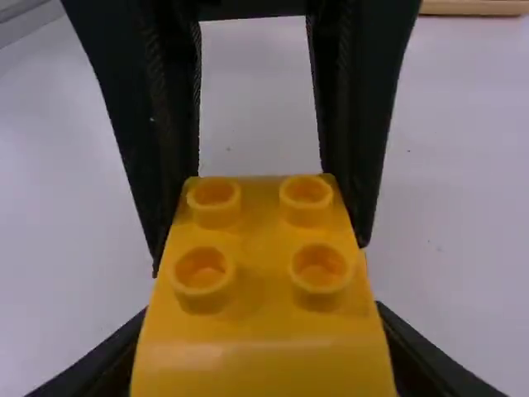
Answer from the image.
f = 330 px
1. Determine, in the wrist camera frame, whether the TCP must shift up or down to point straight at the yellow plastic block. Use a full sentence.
Pointing the TCP at the yellow plastic block means moving it in the image up.
